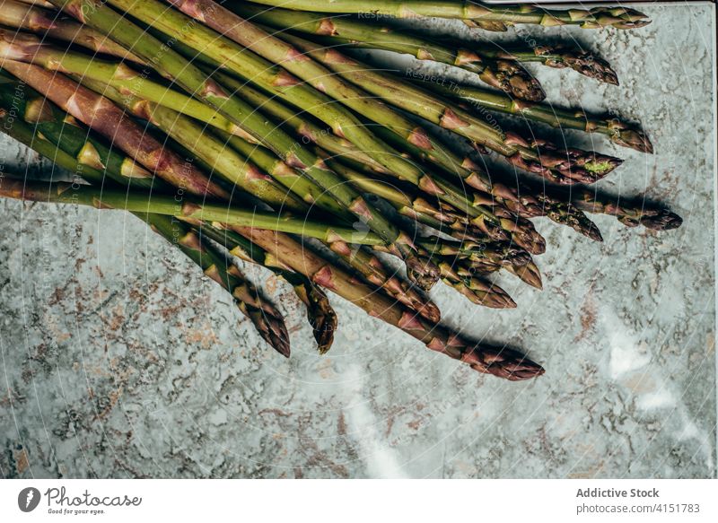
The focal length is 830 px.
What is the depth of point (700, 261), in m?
0.39
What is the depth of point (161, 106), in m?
0.34
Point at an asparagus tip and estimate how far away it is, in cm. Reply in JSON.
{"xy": [504, 363], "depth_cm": 37.9}
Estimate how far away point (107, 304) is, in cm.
37.3
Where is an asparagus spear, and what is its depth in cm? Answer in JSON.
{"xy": [468, 123], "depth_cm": 35.3}
